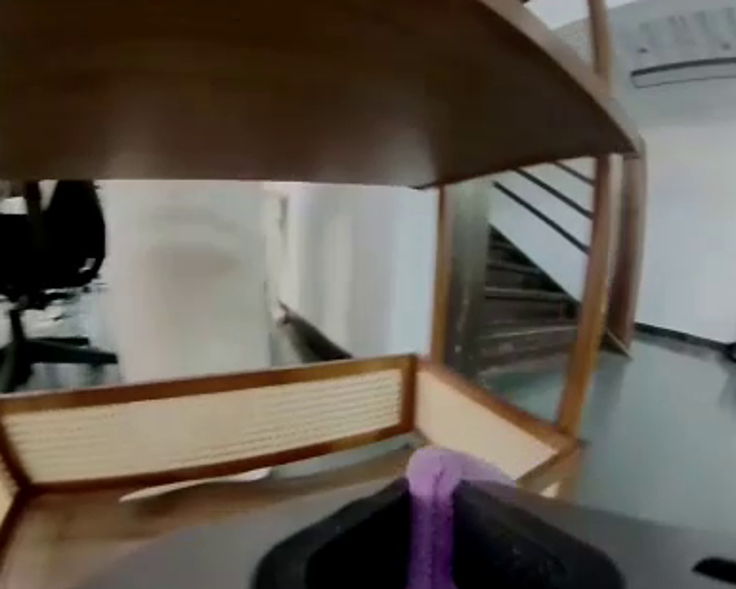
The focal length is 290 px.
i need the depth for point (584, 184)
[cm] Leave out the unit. 231
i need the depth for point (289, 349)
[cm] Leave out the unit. 114
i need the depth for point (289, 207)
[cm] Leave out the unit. 156
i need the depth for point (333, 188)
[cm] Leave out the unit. 88
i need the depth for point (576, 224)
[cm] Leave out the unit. 234
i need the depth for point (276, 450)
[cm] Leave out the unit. 37
